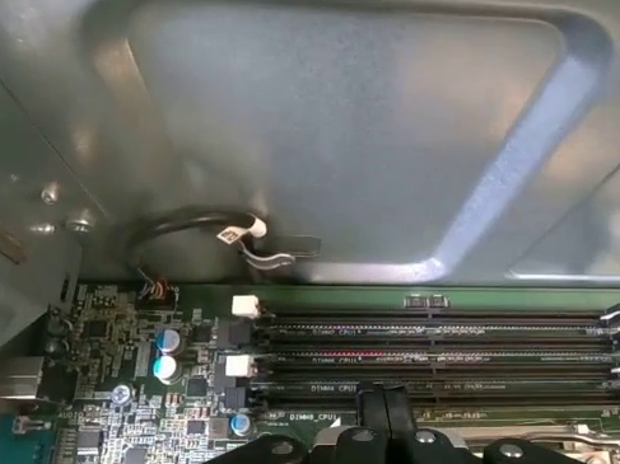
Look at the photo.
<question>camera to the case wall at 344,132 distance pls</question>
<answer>11.4 centimeters.</answer>
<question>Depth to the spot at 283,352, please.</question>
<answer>18.2 centimeters.</answer>
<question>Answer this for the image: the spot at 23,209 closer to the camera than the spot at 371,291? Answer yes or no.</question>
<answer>Yes.</answer>
